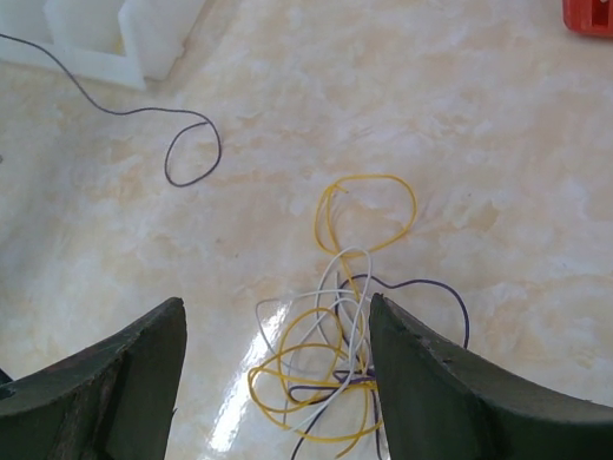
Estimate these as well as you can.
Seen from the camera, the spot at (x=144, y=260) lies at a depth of 16 in.
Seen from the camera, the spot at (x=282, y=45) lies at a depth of 17 in.
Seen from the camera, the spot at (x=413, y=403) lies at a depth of 4 in.
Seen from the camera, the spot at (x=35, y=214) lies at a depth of 19 in.
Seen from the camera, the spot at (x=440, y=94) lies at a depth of 13 in.
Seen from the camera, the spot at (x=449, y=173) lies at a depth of 13 in.
